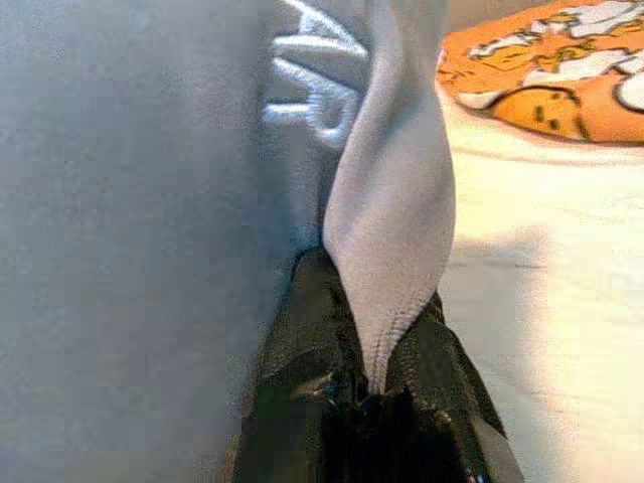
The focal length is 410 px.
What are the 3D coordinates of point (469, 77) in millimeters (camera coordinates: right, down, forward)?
(256, -277, 705)

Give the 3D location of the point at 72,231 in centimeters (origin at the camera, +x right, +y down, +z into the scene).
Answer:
(-4.1, -0.1, 6.8)

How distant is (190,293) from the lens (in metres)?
0.075

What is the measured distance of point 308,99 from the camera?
77 millimetres

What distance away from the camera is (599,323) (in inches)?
10.49

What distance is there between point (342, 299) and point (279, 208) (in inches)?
0.84

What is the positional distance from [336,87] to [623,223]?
34.9 cm

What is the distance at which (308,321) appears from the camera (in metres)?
0.068

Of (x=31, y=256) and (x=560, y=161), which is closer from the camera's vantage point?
(x=31, y=256)

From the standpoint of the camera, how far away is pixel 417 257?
0.237ft

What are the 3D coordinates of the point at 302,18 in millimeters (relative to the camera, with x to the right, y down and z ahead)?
(-3, -41, 76)

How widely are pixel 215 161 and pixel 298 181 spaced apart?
0.016 m

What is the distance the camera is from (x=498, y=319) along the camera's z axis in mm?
294

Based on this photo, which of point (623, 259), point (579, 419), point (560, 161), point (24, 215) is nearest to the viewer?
point (24, 215)

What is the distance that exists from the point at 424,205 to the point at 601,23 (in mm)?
886

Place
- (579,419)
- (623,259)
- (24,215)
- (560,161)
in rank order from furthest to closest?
(560,161) → (623,259) → (579,419) → (24,215)

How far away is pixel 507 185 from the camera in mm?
423

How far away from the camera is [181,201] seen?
0.074 m

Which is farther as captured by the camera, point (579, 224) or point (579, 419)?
point (579, 224)

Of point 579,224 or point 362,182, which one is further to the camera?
point 579,224

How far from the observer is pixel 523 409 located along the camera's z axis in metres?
0.238

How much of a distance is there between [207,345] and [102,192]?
3.3cm
